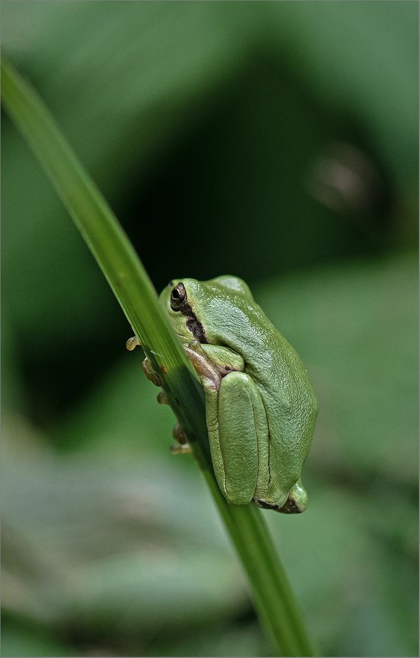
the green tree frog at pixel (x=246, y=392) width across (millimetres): 23
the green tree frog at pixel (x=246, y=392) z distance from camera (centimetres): 13.6
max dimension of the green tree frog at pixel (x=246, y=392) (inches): 1.5
